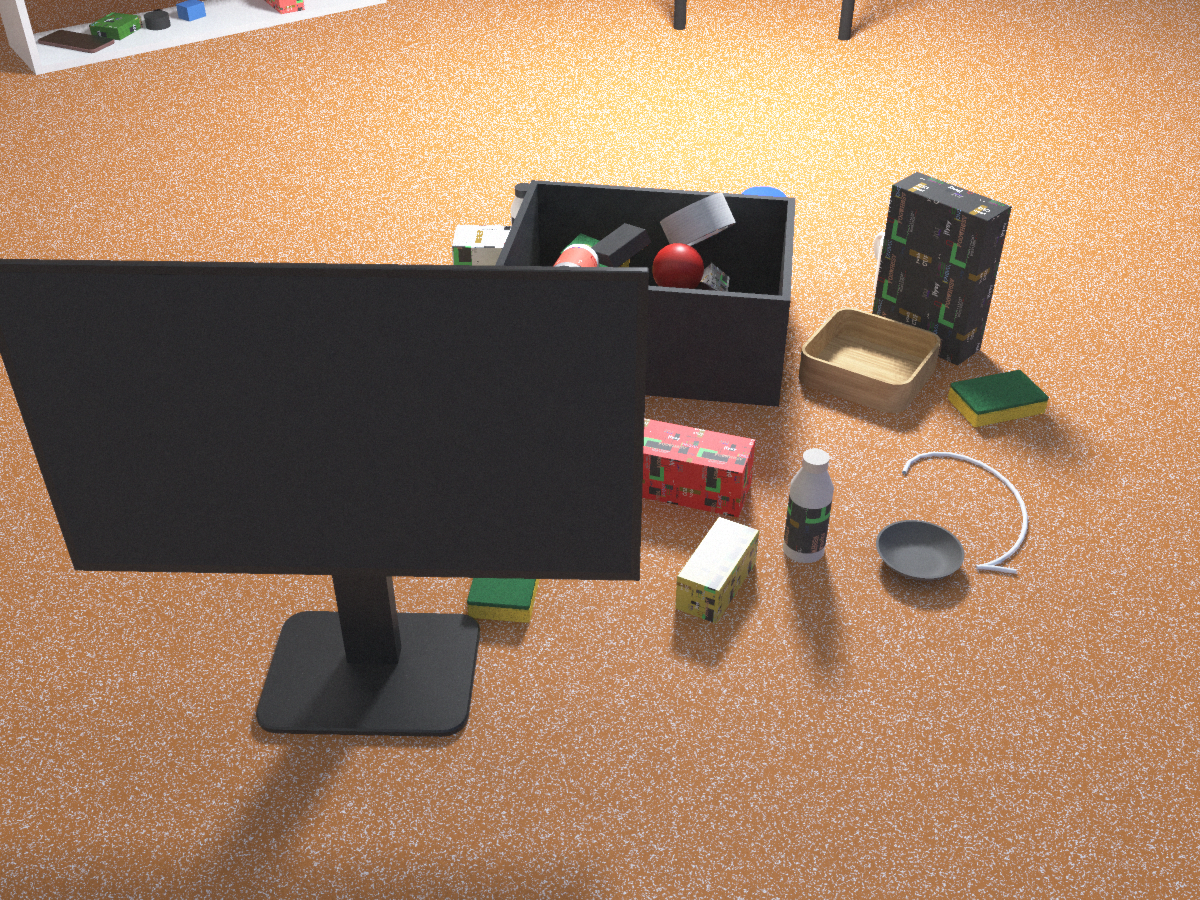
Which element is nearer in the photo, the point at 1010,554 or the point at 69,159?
the point at 1010,554

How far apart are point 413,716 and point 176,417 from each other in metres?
0.390

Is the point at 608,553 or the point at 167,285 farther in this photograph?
the point at 608,553

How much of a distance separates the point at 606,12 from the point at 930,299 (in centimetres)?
154.8

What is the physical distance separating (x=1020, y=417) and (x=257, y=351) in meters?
1.074

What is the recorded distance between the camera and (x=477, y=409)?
1.133m

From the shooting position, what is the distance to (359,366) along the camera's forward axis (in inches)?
43.62

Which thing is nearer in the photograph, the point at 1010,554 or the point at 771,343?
the point at 1010,554

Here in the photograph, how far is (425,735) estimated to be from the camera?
50.64 inches

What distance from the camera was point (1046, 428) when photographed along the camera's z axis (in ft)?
5.611

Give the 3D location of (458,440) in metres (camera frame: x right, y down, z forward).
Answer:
(-0.130, -0.009, 1.155)

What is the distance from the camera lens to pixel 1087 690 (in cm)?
134.1

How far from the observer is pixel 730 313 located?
65.72 inches

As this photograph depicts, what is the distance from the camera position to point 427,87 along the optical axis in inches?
104.63

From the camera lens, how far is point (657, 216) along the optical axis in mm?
1919

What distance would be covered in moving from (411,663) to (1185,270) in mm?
1445

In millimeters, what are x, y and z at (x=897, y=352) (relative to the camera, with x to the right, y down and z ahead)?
(437, -143, 1852)
